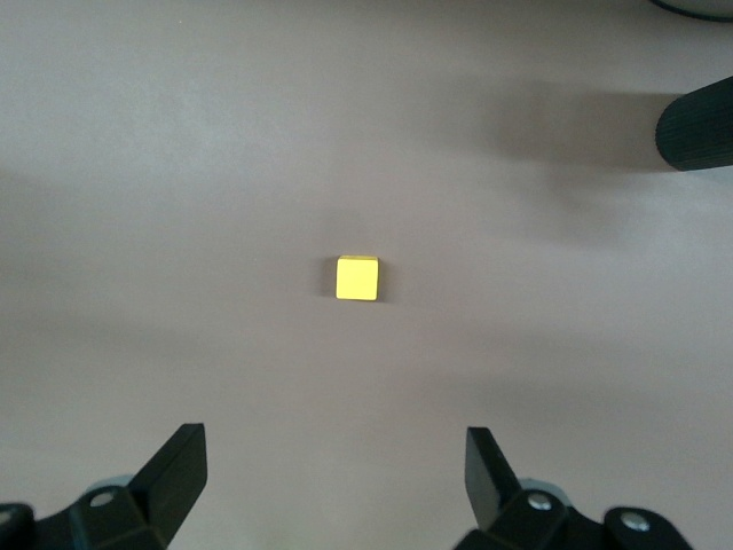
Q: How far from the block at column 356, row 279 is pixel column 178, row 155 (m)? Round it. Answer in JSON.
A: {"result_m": 0.29}
